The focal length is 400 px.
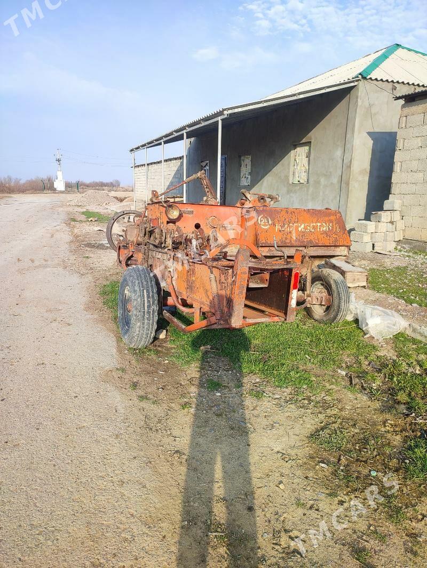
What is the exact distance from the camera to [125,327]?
4672 mm

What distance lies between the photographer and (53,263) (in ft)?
31.7

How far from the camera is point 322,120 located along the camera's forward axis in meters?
11.6

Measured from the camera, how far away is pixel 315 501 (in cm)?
244

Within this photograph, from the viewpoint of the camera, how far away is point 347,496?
248 centimetres

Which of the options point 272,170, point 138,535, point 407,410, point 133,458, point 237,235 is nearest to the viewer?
point 138,535

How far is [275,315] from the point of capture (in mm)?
4309

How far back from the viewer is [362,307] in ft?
17.5

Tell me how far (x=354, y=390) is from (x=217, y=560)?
2219 millimetres

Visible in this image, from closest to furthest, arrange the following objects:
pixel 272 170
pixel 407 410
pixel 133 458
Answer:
1. pixel 133 458
2. pixel 407 410
3. pixel 272 170

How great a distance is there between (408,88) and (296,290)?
10.0m

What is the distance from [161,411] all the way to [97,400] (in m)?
0.59

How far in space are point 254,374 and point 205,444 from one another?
1240 mm

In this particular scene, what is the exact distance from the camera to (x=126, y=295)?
15.9ft

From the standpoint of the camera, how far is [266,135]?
1424cm

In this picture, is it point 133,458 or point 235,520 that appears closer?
point 235,520

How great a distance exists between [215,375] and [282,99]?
7.90 meters

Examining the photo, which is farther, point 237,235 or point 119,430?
point 237,235

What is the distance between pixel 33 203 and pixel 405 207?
1166 inches

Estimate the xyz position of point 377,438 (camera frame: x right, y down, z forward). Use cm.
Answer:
(124, 118, 305)

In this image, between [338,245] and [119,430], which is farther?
[338,245]

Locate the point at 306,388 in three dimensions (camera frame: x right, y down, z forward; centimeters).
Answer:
(88, 100, 381)

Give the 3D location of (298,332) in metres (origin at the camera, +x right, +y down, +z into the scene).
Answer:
(1.09, 0.62, 5.12)
